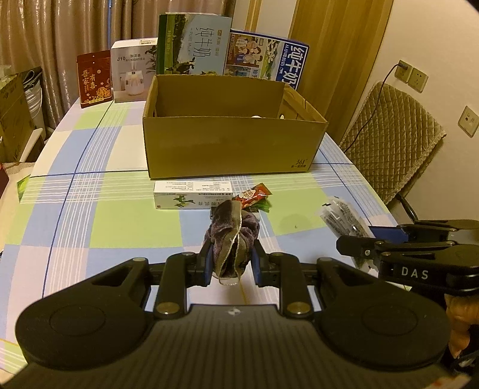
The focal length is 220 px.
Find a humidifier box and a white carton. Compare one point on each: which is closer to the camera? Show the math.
Humidifier box: pixel (133, 57), depth ≈ 50.2 cm
White carton: pixel (172, 195), depth ≈ 34.1 cm
Depths: 34.1 < 50.2
Closer: white carton
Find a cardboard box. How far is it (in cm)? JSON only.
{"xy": [200, 129], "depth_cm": 34.4}
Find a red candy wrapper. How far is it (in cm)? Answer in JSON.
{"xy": [260, 192], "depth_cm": 38.0}
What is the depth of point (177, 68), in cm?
57.3
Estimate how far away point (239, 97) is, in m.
0.538
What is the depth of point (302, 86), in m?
0.848
